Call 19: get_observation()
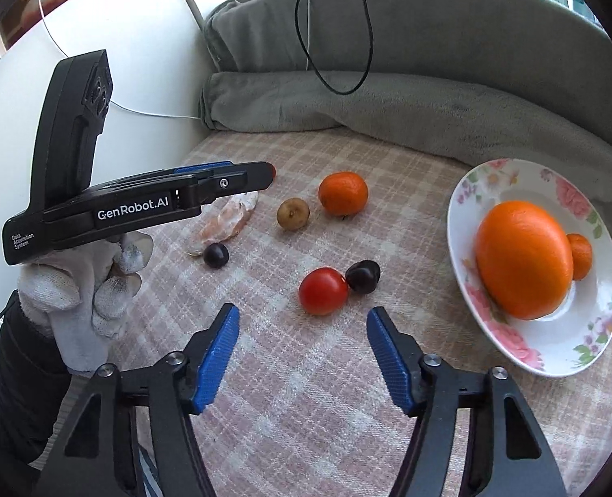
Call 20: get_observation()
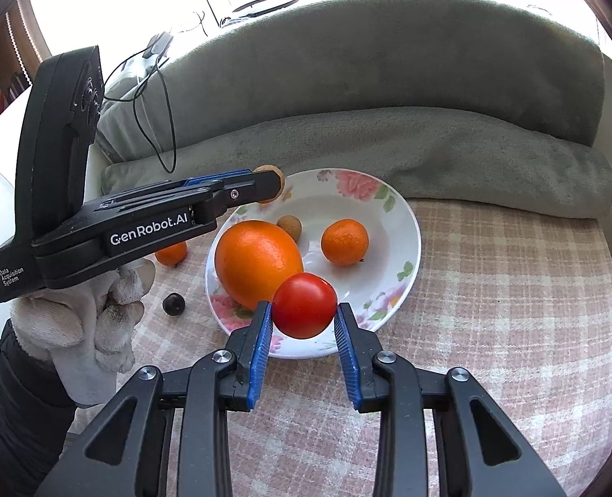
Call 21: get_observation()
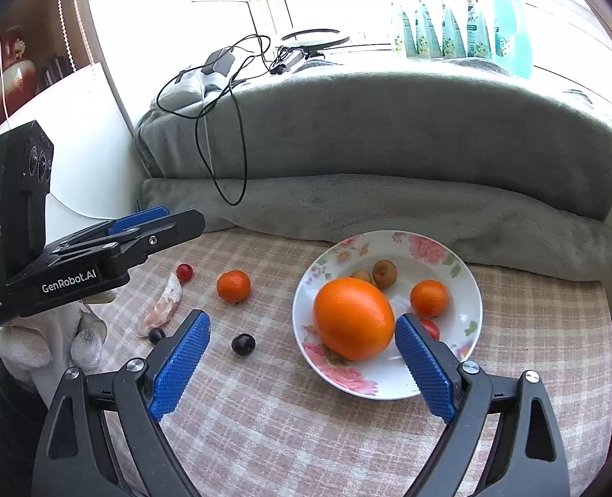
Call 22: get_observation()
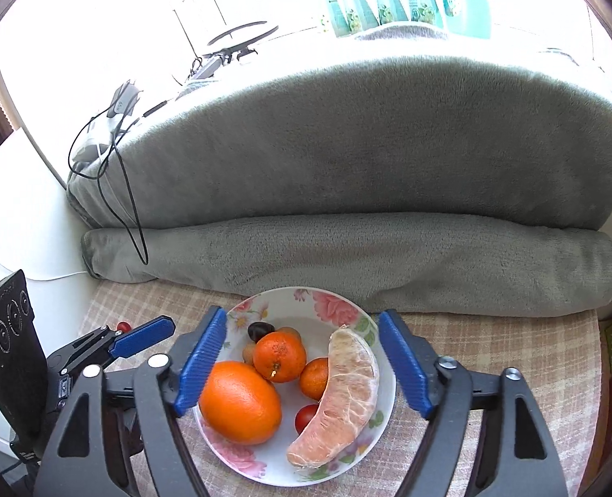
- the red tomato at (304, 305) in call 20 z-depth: 4.3 inches
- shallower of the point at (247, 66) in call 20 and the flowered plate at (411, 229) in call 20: The flowered plate at (411, 229) in call 20
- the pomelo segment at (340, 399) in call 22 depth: 5.8 inches
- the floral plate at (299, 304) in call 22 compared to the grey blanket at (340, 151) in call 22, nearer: The grey blanket
